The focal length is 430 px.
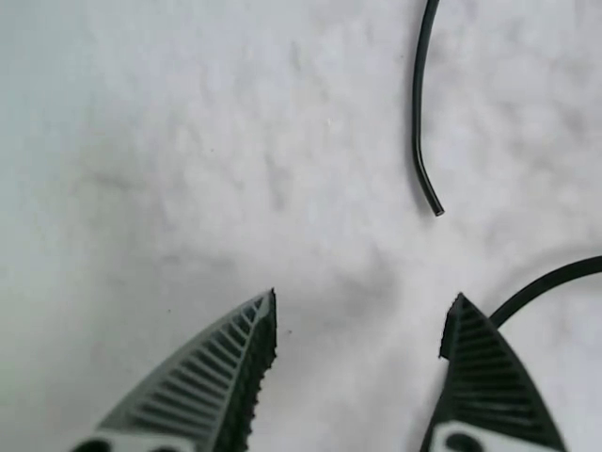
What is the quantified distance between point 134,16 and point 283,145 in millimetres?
74

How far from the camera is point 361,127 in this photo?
0.453 feet

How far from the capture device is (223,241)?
14.8 cm

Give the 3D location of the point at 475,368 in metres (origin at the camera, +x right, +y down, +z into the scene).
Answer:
(0.039, 0.032, 0.093)

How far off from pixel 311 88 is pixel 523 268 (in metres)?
0.087

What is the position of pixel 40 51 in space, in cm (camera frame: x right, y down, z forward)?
(-9.7, -6.5, 16.5)

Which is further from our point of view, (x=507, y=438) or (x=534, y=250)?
(x=534, y=250)

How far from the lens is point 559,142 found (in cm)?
12.6

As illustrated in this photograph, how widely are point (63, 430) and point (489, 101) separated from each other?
188mm

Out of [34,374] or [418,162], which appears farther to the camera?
[34,374]

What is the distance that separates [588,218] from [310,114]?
8.9 cm

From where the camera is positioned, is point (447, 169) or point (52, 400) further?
point (52, 400)

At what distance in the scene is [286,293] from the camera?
0.469 ft

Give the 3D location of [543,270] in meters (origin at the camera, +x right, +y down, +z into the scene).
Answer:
(0.074, 0.015, 0.127)

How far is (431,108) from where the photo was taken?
134 millimetres

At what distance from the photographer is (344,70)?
0.139m

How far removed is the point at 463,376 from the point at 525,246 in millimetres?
56

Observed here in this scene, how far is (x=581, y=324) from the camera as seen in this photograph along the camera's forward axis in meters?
0.126

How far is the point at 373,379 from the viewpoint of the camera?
137 mm

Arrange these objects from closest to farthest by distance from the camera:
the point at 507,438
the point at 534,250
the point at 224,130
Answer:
the point at 507,438 < the point at 534,250 < the point at 224,130

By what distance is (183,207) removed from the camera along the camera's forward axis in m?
0.151

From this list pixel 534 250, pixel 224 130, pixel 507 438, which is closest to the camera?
pixel 507 438

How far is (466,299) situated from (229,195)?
3.21 inches
